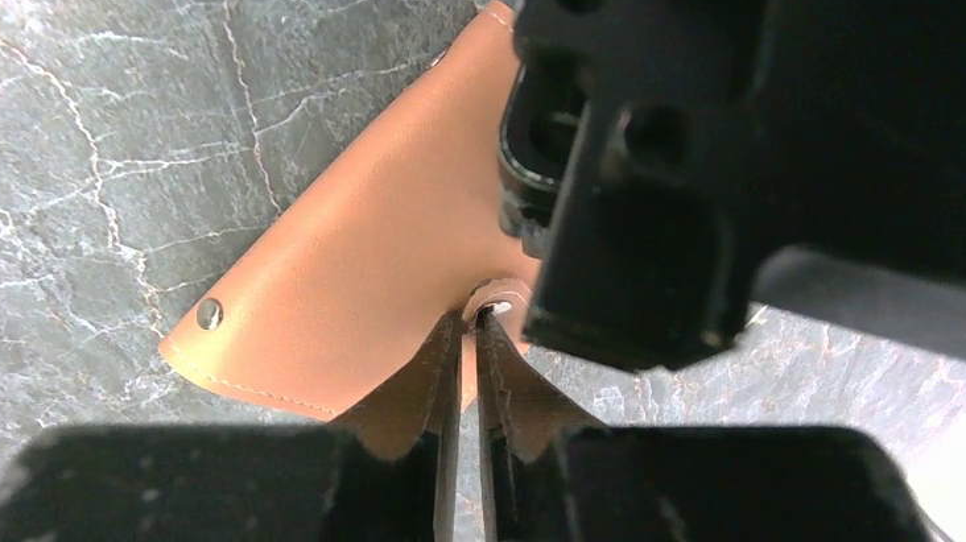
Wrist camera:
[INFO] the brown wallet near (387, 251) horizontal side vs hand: left
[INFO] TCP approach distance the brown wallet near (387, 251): 0.6 centimeters
